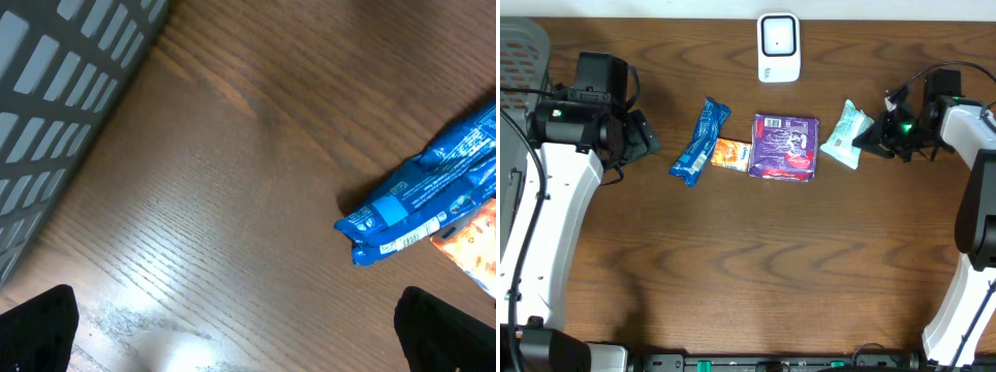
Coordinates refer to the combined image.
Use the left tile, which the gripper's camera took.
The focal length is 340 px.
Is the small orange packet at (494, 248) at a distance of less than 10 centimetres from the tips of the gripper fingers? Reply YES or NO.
NO
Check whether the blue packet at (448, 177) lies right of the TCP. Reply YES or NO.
YES
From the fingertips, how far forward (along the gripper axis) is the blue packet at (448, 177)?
16.2 centimetres
